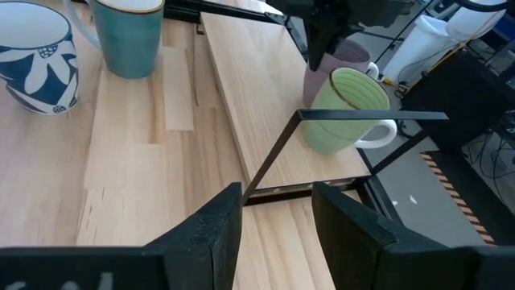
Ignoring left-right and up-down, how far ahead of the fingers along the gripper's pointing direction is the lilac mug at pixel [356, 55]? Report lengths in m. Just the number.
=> 0.327
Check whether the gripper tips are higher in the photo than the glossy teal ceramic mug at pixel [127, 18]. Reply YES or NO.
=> NO
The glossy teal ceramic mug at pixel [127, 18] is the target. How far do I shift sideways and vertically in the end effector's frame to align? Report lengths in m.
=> 0.177 left, 0.093 up
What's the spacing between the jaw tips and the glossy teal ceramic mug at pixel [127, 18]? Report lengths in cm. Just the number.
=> 34.0
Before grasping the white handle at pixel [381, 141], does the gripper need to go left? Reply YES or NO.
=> NO
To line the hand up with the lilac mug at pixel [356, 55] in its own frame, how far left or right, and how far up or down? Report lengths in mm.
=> 144 right, 48 up
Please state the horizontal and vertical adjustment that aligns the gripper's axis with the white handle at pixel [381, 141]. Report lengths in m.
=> 0.168 right, 0.067 down
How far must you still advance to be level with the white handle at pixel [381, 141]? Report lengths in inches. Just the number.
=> 10.0
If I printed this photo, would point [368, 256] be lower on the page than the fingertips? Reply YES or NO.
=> YES
